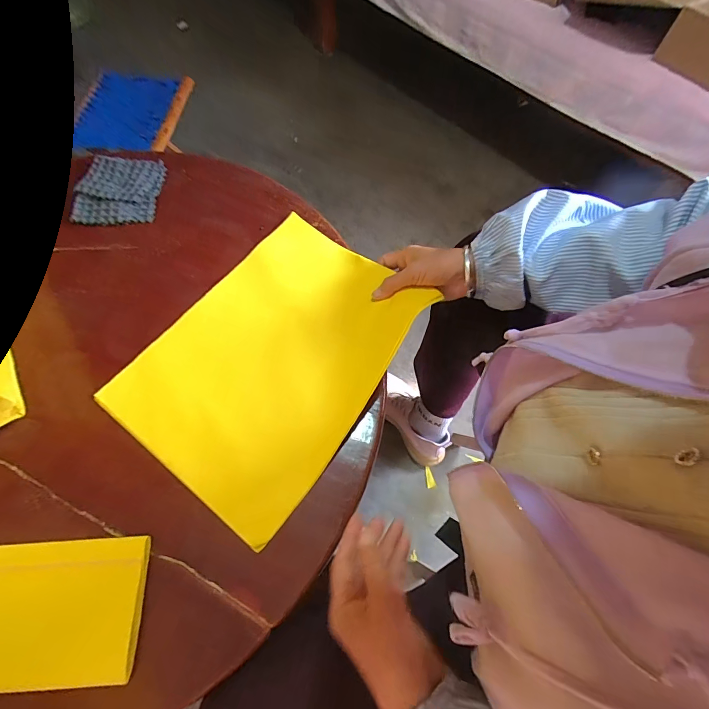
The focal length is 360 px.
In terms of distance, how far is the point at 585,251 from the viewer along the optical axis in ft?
1.198

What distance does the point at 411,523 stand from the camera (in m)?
0.842

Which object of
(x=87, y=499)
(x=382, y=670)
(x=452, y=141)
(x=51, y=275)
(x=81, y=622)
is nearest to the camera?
(x=382, y=670)

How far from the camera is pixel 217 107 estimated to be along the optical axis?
62.95 inches

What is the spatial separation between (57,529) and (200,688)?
213 millimetres

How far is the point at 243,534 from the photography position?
37.2cm

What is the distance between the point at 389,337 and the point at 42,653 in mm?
453

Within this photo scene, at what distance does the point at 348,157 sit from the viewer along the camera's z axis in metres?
1.349

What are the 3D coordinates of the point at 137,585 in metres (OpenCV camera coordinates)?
(-0.210, 0.224, 0.353)

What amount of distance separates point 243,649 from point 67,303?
0.473m

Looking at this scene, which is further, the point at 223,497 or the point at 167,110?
the point at 167,110

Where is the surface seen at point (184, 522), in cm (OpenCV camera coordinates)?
(-18.0, 17.8, 38.4)

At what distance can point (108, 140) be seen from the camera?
91.8 cm

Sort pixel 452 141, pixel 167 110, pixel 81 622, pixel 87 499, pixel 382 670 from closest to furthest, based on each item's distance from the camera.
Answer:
pixel 382 670 → pixel 81 622 → pixel 87 499 → pixel 167 110 → pixel 452 141

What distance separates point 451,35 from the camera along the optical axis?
1.119m

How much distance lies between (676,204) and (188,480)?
1.826ft

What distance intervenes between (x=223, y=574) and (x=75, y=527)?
165 millimetres

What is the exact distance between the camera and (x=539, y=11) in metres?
0.955

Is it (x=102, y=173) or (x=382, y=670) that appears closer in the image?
(x=382, y=670)

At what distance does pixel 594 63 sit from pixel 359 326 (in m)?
1.017

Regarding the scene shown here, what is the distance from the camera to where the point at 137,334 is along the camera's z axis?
472 mm

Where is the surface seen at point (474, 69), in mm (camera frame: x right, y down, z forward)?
(372, -885, 1128)

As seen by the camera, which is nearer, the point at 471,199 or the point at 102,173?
the point at 102,173
